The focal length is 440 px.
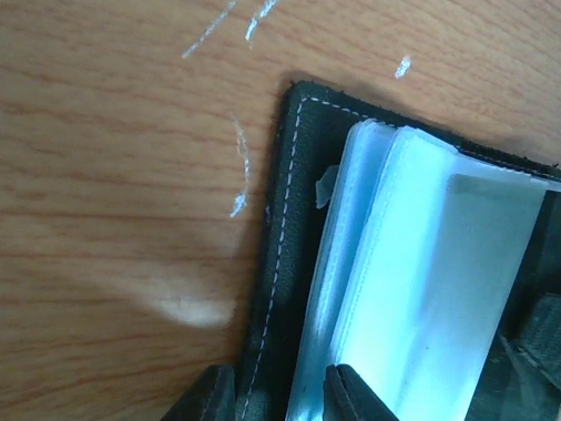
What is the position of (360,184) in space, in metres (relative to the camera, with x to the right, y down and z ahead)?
(0.017, -0.005, 0.090)

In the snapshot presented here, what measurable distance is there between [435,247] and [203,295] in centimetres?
5.6

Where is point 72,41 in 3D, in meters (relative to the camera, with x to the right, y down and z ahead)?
(-0.033, -0.027, 0.068)

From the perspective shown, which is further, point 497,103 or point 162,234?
point 497,103

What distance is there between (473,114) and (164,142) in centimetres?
9.0

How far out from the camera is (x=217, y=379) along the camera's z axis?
0.081 metres

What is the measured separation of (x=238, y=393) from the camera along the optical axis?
9.4 cm

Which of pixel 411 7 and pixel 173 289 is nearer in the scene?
pixel 173 289

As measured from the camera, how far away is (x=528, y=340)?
11.7 cm

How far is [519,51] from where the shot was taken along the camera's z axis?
132 mm

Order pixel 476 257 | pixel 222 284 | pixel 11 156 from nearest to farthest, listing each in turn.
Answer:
pixel 11 156, pixel 222 284, pixel 476 257

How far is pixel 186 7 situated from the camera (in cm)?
7.7

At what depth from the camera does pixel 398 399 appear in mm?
110

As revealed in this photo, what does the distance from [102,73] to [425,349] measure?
0.097m

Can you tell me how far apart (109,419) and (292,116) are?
0.070 metres

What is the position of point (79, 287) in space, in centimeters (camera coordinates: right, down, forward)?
(-3.6, 1.4, 7.5)

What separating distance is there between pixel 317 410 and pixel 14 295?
0.067 metres

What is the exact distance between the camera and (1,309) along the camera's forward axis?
69 millimetres

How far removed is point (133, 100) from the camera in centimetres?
7.5

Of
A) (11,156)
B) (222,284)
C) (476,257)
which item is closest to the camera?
(11,156)

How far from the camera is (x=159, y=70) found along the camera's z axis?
0.076 metres
